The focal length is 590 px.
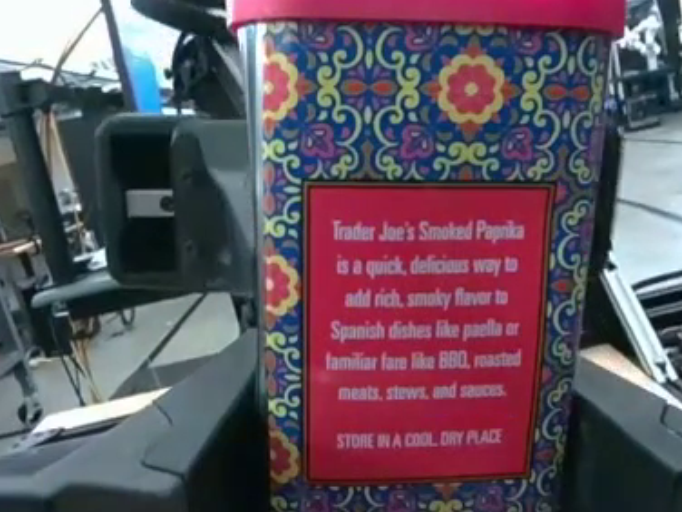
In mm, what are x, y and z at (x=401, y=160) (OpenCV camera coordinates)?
(7, -11, 70)

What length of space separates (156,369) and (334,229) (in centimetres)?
357.1

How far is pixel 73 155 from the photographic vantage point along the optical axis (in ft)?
3.924

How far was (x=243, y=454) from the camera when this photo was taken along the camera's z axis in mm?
82

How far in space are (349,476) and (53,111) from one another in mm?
1213

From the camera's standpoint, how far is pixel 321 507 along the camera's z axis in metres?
0.080

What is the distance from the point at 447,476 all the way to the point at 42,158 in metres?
1.165

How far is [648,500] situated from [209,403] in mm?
54

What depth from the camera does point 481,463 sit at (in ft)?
0.257

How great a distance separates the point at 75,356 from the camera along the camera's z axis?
1177 mm

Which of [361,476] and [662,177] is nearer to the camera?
[361,476]

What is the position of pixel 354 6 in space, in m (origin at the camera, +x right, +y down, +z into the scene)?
(0.001, -0.028, 0.065)

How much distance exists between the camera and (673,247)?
3.324 meters

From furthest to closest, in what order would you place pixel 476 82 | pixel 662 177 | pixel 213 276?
pixel 662 177
pixel 213 276
pixel 476 82

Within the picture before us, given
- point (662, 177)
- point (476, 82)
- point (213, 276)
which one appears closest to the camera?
point (476, 82)

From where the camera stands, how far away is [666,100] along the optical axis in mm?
4941

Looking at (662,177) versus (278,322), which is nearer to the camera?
(278,322)

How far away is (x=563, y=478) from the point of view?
0.084m

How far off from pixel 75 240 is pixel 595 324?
3.084 ft

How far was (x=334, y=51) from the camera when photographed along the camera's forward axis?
67mm

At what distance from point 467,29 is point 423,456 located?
5.3 centimetres

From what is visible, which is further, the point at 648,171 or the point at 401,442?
the point at 648,171

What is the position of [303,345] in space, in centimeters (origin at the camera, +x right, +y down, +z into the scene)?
(-0.5, 1.1, 7.5)
